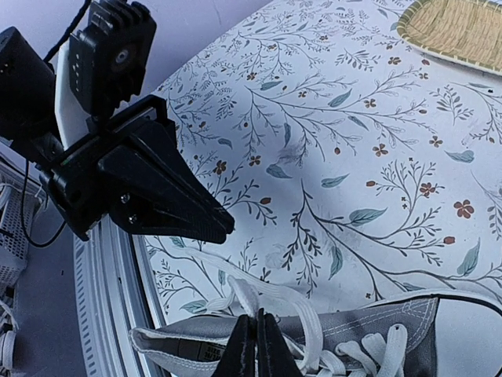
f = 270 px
1. from the fingertips, is the shoe at pixel <424, 333> under 6 cm away
True or false?
false
